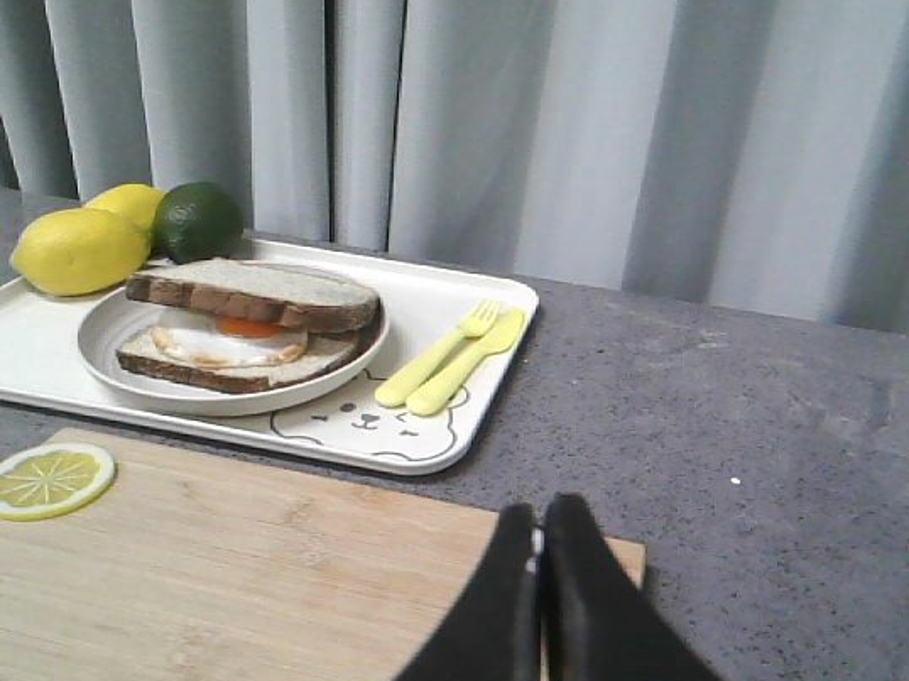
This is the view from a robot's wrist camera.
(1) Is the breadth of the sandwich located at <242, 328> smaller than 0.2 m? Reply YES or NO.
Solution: YES
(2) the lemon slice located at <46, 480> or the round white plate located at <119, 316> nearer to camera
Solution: the lemon slice
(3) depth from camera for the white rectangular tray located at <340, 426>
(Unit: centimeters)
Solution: approximately 51.0 cm
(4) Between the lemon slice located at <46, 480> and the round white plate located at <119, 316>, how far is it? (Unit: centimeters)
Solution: approximately 18.2 cm
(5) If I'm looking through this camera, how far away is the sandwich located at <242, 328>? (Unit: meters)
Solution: approximately 0.546 m
